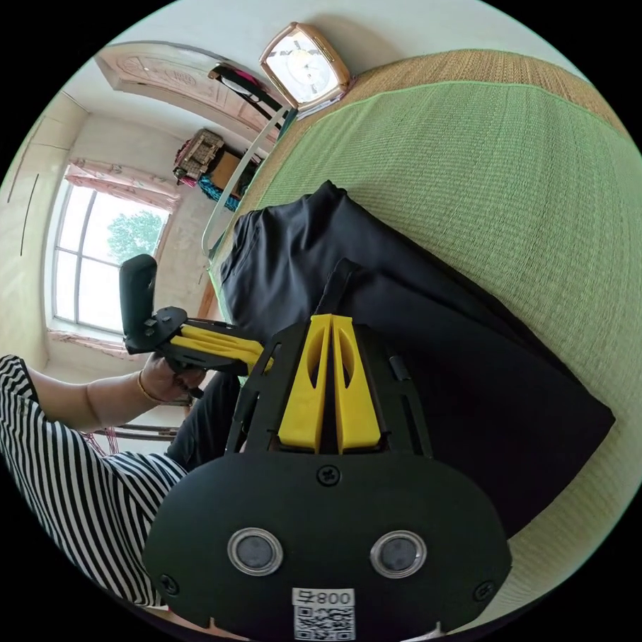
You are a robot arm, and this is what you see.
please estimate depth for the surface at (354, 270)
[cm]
about 19.6 centimetres
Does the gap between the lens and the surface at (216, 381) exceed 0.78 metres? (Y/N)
N
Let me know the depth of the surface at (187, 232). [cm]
about 221.3 centimetres
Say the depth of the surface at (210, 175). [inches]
about 60.1 inches
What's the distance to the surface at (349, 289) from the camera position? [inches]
about 7.9 inches
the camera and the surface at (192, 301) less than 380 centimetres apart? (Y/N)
Y
